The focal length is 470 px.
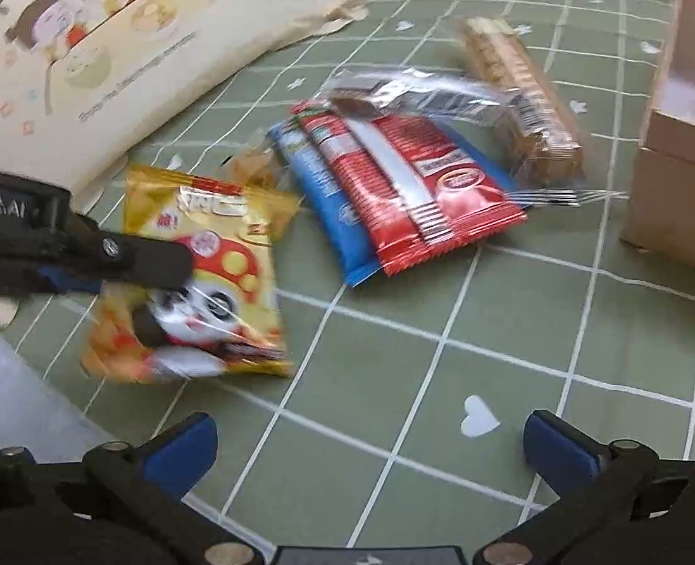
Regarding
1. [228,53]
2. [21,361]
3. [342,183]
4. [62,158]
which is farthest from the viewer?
[228,53]

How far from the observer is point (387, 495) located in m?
0.15

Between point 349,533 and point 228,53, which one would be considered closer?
point 349,533

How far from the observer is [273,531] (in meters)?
0.15

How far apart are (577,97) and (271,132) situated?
0.607 feet

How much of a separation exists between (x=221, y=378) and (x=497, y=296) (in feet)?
0.39

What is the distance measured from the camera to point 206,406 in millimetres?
189

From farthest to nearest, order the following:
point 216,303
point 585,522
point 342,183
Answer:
point 342,183 → point 216,303 → point 585,522

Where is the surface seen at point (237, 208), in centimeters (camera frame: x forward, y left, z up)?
(20.5, 4.9, 3.3)

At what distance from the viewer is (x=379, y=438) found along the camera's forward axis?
16.1cm

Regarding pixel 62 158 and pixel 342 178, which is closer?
pixel 342 178

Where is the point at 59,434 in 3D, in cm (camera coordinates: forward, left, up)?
(20.3, 15.1, -7.6)

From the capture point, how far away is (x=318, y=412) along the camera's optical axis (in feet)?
0.57

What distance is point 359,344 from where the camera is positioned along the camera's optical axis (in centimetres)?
18.6

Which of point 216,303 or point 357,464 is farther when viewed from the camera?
point 216,303

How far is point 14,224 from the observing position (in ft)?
0.35

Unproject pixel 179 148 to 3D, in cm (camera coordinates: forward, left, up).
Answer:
(32.5, 12.5, 10.0)

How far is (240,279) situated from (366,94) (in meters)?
0.12

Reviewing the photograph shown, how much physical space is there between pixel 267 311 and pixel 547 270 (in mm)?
116

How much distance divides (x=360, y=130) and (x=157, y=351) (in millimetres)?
142

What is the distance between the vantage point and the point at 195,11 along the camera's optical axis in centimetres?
33.8

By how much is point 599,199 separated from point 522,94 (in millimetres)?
62

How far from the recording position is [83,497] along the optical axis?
7.0 centimetres
